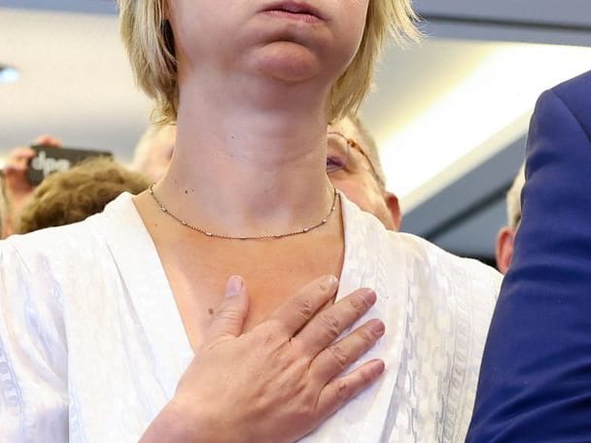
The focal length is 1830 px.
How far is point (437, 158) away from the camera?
36.3 feet

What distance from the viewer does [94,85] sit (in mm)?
9786

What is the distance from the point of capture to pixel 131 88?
32.1ft

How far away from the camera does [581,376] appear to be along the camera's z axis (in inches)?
64.6

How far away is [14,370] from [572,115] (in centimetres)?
71

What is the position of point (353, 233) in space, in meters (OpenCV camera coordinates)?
(0.07, 0.01, 2.28)

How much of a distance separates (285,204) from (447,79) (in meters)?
7.67

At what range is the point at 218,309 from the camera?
214cm

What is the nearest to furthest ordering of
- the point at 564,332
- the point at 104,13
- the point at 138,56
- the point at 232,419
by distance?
the point at 564,332
the point at 232,419
the point at 138,56
the point at 104,13

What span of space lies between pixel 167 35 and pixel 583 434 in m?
0.98

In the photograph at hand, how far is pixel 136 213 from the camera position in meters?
2.27

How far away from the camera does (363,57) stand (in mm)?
2493

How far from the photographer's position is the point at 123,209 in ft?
7.45

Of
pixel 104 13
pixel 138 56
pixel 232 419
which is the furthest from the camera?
pixel 104 13

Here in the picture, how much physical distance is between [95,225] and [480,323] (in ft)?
1.59

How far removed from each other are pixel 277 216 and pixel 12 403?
411mm

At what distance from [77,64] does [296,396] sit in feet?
24.6

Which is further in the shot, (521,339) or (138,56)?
(138,56)

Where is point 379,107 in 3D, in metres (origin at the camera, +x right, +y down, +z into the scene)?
(0.48, -0.65, 10.42)

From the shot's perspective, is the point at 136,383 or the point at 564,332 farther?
the point at 136,383

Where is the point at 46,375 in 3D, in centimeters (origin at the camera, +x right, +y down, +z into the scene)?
(-28, 17, 209)

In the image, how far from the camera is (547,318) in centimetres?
169
